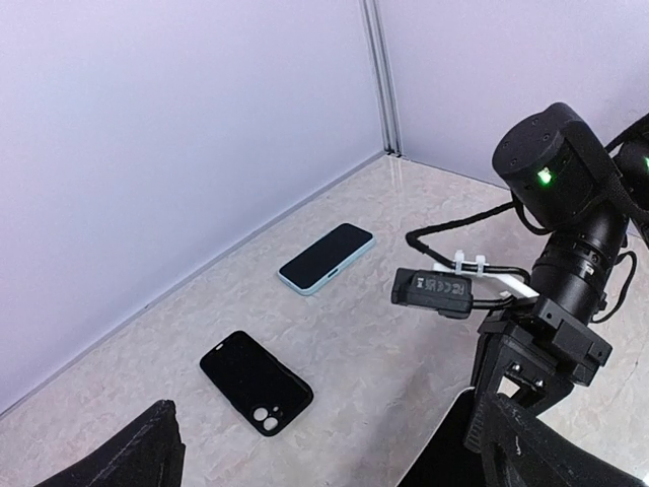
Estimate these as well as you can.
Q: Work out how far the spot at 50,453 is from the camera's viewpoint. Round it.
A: 13 in
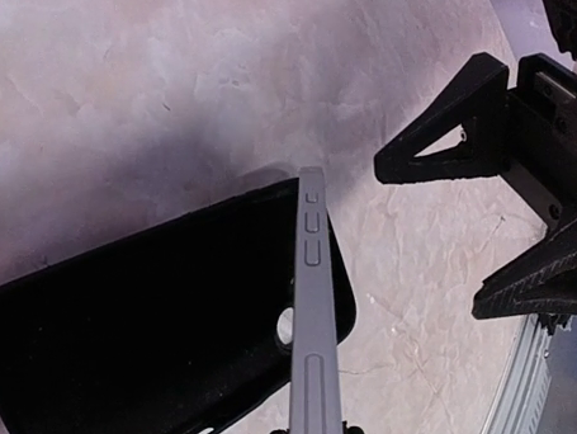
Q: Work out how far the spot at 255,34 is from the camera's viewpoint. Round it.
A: 8 in
